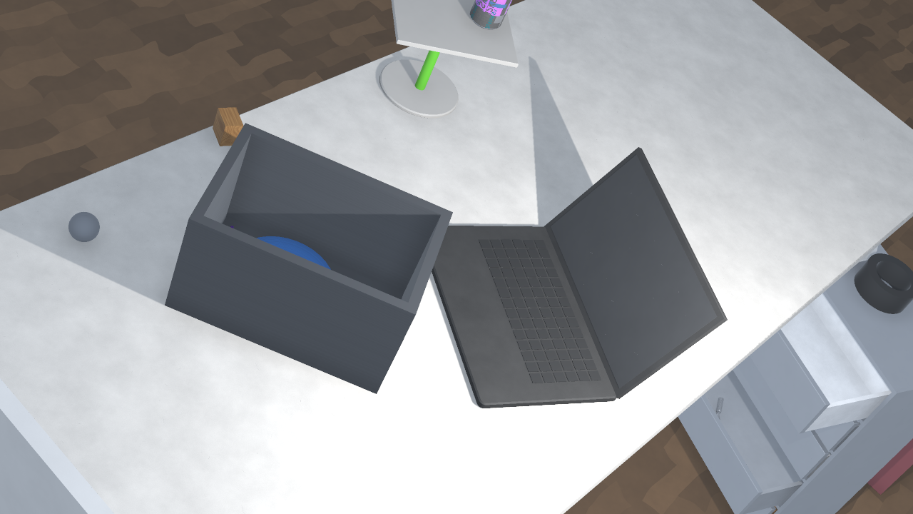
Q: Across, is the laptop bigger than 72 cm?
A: no
